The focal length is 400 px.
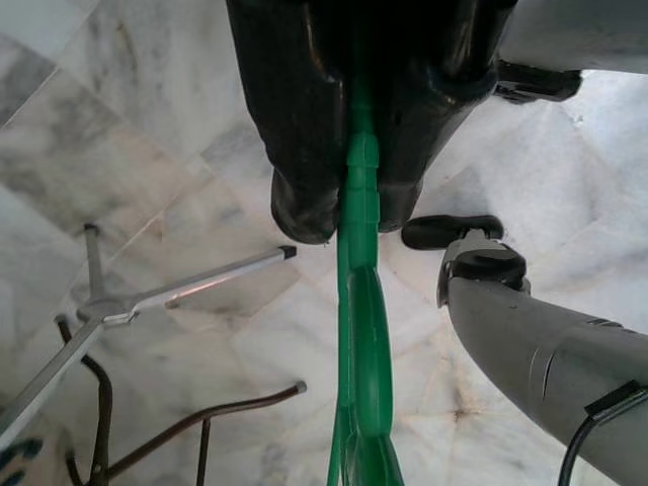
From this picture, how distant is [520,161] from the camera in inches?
28.21

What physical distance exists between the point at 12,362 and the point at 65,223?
434 mm

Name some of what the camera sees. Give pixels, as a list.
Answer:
- green hanger (362, 335)

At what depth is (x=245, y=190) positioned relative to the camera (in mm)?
796

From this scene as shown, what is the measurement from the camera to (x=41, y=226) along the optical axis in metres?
0.883

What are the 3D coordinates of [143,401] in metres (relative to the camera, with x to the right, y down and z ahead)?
(-0.457, 0.381, 1.004)

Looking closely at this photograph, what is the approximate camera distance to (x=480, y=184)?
2.416ft

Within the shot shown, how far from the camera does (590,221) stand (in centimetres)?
73.7

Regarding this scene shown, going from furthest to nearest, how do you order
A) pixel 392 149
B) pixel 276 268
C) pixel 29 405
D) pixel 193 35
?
pixel 276 268
pixel 193 35
pixel 29 405
pixel 392 149

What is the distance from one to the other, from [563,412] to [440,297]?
24.4 cm

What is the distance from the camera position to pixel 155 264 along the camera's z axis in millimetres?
877

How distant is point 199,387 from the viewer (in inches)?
38.29

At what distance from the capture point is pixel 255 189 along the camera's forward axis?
31.21 inches

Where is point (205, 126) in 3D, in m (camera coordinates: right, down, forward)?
(-0.228, -0.236, 0.763)

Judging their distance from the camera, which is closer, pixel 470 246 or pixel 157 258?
pixel 470 246

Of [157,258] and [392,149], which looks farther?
[157,258]

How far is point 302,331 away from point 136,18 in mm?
686

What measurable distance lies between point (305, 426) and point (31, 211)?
0.795 meters
